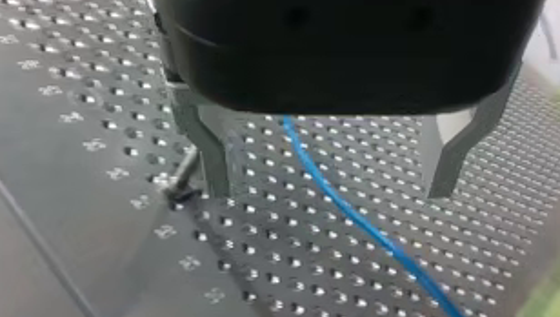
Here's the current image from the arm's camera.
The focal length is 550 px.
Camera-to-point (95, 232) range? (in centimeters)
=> That's 25.9 cm.
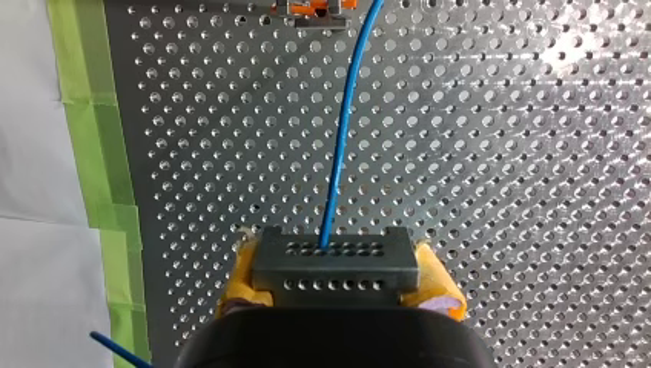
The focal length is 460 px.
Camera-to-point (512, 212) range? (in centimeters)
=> That's 40.1 cm.
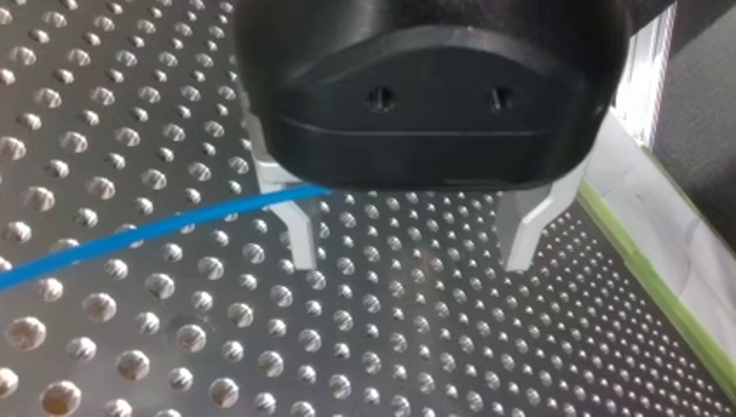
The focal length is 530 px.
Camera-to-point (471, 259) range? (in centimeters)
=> That's 29.9 cm.
